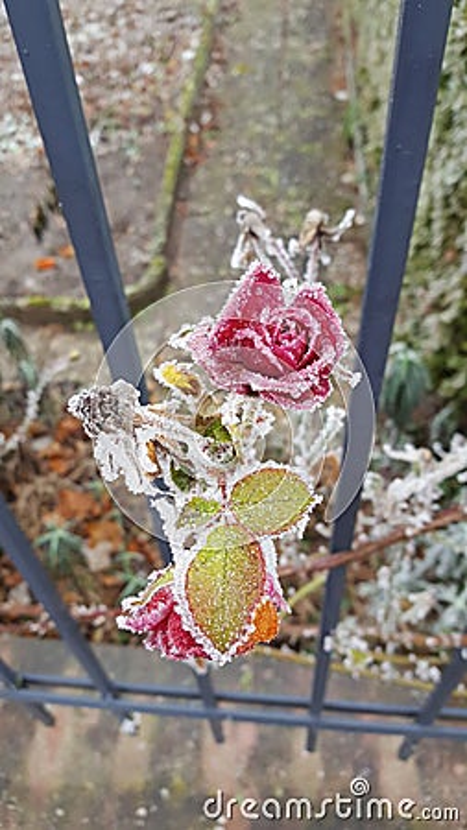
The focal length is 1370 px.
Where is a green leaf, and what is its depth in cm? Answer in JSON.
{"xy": [226, 585], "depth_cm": 53.6}
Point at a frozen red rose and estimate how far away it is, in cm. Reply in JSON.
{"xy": [272, 342], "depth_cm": 48.8}
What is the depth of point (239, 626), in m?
0.539
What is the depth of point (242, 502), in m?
0.539
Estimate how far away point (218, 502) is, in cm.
54.5
